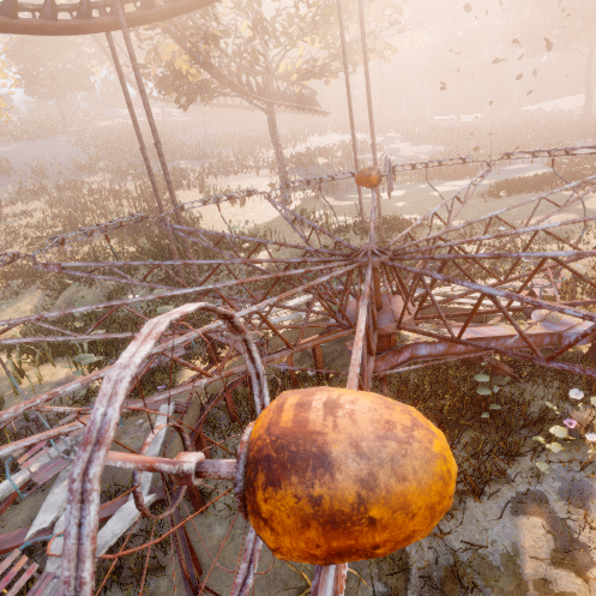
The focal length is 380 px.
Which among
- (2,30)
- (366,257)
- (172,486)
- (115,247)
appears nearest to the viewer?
(366,257)

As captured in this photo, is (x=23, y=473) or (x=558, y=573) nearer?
(x=558, y=573)

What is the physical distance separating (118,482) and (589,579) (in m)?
7.26

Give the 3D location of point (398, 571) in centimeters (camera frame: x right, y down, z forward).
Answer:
(118, 317, 436)

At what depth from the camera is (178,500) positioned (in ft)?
4.19

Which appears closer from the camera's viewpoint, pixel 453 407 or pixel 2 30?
pixel 453 407

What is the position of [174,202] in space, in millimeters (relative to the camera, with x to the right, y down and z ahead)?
(-3751, -2955, 12121)

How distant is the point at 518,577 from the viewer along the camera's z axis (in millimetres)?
4339

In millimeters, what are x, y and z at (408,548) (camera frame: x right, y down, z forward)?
(1388, 3122, 4681)

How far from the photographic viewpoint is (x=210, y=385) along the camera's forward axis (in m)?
7.21

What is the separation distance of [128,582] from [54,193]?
34.4 m

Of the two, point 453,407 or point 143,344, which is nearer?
point 143,344

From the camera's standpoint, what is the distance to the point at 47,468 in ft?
17.9

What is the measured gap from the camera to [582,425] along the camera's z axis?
5802mm

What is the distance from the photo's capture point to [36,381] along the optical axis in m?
11.3

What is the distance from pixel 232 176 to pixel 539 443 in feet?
109

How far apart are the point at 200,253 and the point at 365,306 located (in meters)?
15.9

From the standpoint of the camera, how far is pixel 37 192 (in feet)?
105

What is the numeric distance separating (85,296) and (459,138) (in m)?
40.1

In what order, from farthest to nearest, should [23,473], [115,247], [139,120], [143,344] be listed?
[139,120]
[115,247]
[23,473]
[143,344]

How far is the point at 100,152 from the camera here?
43.9 m

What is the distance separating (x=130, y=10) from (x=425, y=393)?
25.5 meters

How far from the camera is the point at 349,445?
3.01ft
